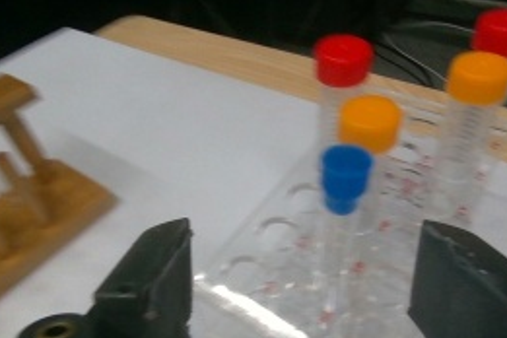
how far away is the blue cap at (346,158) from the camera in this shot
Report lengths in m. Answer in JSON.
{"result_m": 0.132}
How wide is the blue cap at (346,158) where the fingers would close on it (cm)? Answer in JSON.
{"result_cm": 1.4}
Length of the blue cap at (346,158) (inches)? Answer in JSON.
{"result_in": 0.9}
